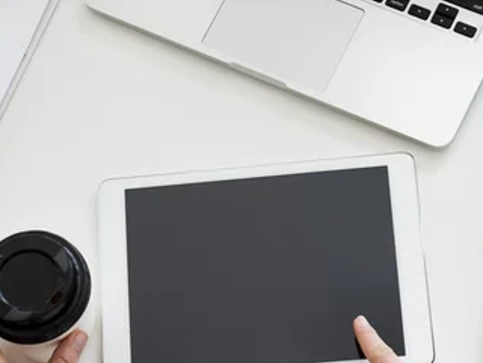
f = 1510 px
[request] How far away does the disposable coffee cup near 35,291 sit from the point where this was shot? Tell me briefly.
[reply] Close to 110 cm.
[request] How far is the digital tablet near 258,273 from me, looking through this camera? Tell me briefly.
[reply] Approximately 116 cm.
